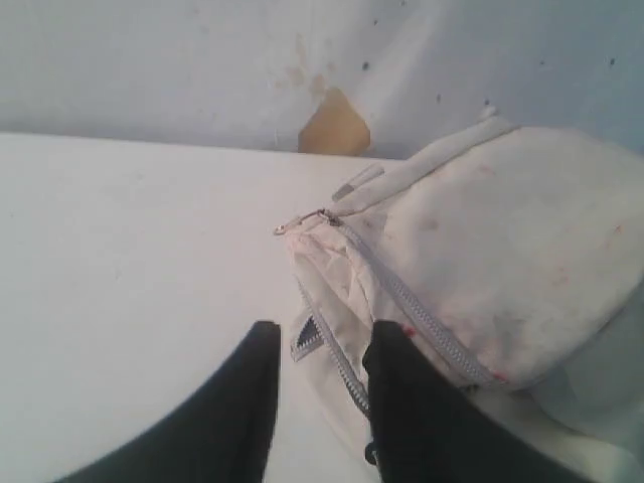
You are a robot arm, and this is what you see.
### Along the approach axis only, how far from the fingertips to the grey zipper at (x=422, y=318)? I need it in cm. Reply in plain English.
Depth-wise, along the approach, the grey zipper at (x=422, y=318) lies in front of the fingers by 22.4 centimetres.

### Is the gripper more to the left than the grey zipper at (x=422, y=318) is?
Yes.

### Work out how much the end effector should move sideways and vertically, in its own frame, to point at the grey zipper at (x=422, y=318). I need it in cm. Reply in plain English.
In the end effector's frame, pointing the fingers straight at the grey zipper at (x=422, y=318) calls for a shift of 7.5 centimetres right and 13.0 centimetres down.

